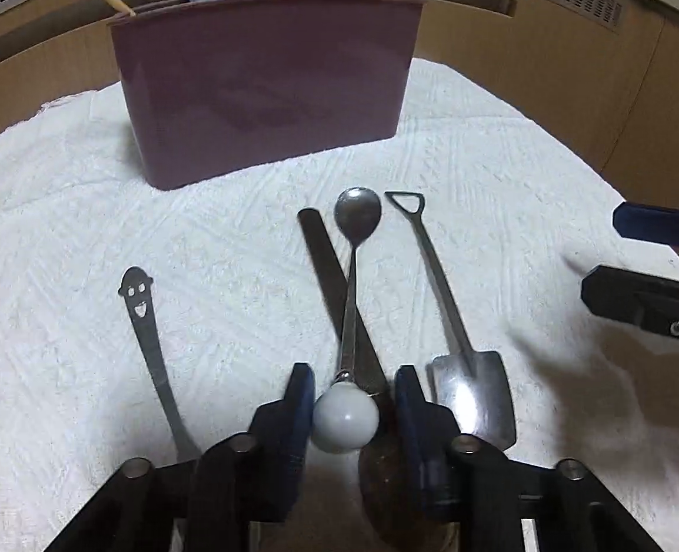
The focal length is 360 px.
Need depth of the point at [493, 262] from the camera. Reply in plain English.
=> In this image, the depth of the point at [493, 262] is roughly 7.0 inches.
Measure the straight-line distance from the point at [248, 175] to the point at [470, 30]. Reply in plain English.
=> Going straight from the point at [248, 175] to the point at [470, 30] covers 16.2 inches.
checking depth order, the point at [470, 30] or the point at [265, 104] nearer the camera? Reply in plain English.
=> Between the point at [470, 30] and the point at [265, 104], the one that comes first in depth is the point at [265, 104].
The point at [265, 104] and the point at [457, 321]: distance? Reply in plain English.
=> The point at [457, 321] lies at a distance from the point at [265, 104] of about 6.1 inches.
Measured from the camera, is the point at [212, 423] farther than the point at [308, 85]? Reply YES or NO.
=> NO
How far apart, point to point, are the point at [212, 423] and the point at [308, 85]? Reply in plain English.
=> The actual distance between the point at [212, 423] and the point at [308, 85] is close to 7.1 inches.
